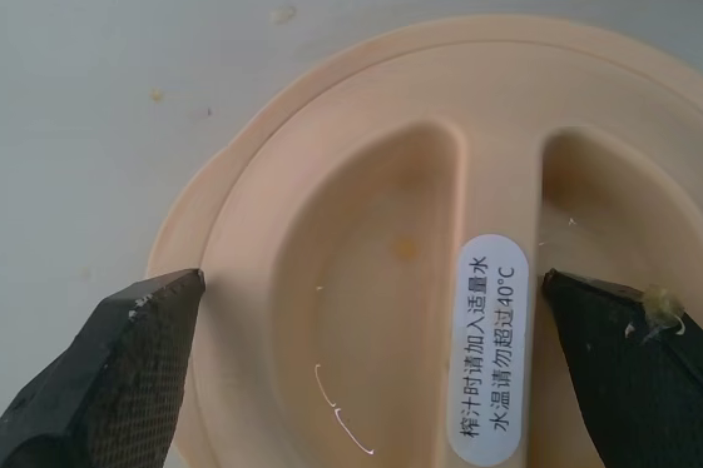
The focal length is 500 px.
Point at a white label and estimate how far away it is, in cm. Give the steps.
Position in the image: (491, 302)
Endpoints: (481, 466), (494, 235)
Size in the image = √((494 − 481)² + (466 − 235)²) = 231 px
Actual size ≈ 3.9 cm
Depth = focal length × actual size ÷ size in the image = 500 × 3.9 ÷ 231 = 8.4 cm
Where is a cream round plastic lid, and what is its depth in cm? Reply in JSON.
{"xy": [530, 145], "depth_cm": 9.6}
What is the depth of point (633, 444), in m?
0.073
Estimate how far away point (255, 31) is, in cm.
13.4
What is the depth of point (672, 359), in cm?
6.5
